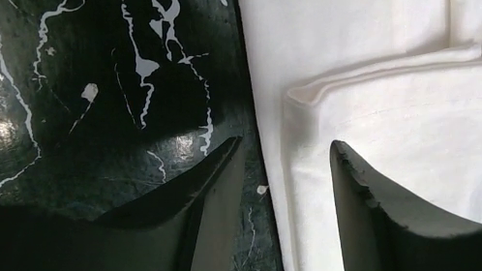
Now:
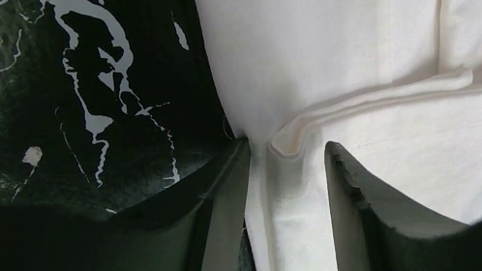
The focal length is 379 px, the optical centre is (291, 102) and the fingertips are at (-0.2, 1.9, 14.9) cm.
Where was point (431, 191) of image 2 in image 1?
[444, 161]
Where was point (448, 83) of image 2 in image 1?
[458, 54]
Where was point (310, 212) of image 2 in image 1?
[325, 171]
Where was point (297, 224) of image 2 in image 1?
[314, 179]
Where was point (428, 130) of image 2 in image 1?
[440, 99]
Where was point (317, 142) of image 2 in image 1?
[334, 104]
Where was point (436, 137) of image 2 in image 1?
[448, 107]
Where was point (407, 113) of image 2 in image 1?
[421, 81]
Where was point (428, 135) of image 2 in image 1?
[440, 104]
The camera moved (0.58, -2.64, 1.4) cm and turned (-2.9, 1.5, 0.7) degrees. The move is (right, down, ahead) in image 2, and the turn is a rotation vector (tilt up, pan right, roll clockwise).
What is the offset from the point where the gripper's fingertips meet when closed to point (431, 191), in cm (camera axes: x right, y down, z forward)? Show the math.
Match in image 1: (444, 161)
Lens distortion: small
Corrected for the turn = (444, 161) rotated by (2.9, -1.5, -0.7) degrees = (432, 139)
Disparity in y = 139 - 191 = -52 px
Pixels from centre = 139 - 102 = 37 px
Depth = (focal length * move down - pixels from centre * move ahead) / disparity = (379 * (-2.64) - 37 * 1.4) / (-52) = (-1000.56 - 51.8) / (-52) = -1052.36 / (-52) = 20.2 cm
Right of the camera = (x - centre x) * depth / focal length = (431 - 291) * 20.2 / 379 = 7.5 cm
Down from the camera = (y - centre y) * depth / focal length = (191 - 102) * 20.2 / 379 = 4.7 cm
From the fingertips = (right, down, depth) - fingertips = (7.5, 4.7, 20.2) - (-0.2, 1.9, 14.9) = (7.7, 2.8, 5.3) cm
Between the fingers? no
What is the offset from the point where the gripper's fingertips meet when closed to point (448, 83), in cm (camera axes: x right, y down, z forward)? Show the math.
Match in image 1: (458, 54)
Lens distortion: small
Corrected for the turn = (458, 54) rotated by (2.9, -1.5, -0.7) degrees = (447, 33)
Disparity in y = 33 - 83 = -50 px
Pixels from centre = 33 - 102 = -69 px
Depth = (focal length * move down - pixels from centre * move ahead) / disparity = (379 * (-2.64) - (-69) * 1.4) / (-50) = (-1000.56 - (-96.6)) / (-50) = -903.96 / (-50) = 18.1 cm
Right of the camera = (x - centre x) * depth / focal length = (448 - 291) * 18.1 / 379 = 7.5 cm
Down from the camera = (y - centre y) * depth / focal length = (83 - 102) * 18.1 / 379 = -0.9 cm
From the fingertips = (right, down, depth) - fingertips = (7.5, -0.9, 18.1) - (-0.2, 1.9, 14.9) = (7.7, -2.8, 3.2) cm
Between the fingers? no
